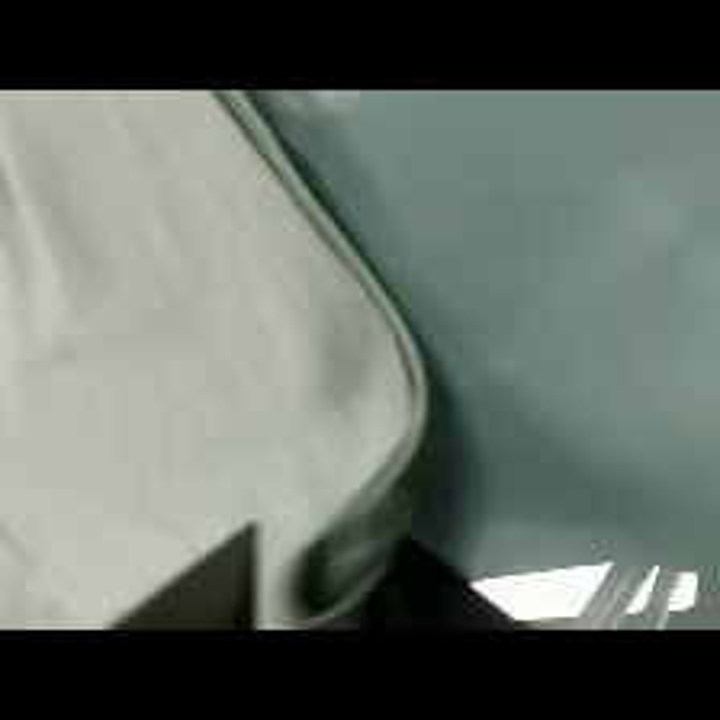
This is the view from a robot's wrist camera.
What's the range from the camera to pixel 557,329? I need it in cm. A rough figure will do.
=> 12 centimeters
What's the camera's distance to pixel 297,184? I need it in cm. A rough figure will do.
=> 15 centimeters
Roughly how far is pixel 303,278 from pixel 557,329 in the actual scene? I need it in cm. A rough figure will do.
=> 6 centimeters
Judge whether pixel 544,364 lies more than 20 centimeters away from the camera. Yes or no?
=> no
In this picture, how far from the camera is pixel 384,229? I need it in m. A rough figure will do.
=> 0.14 meters
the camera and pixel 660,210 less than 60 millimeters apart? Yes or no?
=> no
